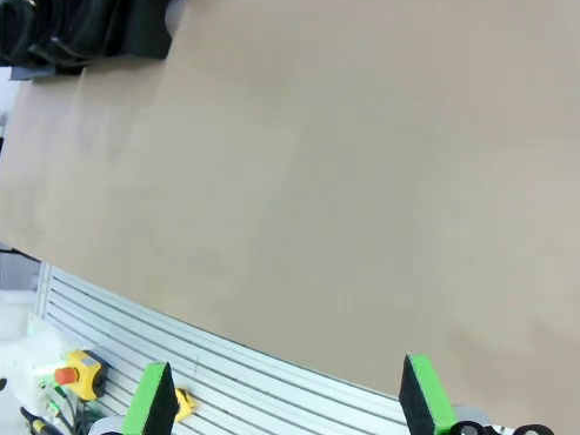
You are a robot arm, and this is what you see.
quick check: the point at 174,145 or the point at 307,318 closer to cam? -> the point at 307,318
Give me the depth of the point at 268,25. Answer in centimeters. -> about 54.4 centimetres
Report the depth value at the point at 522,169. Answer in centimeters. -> about 38.6 centimetres
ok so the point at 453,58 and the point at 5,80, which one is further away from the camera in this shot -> the point at 5,80
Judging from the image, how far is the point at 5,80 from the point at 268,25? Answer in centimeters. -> about 319.8 centimetres
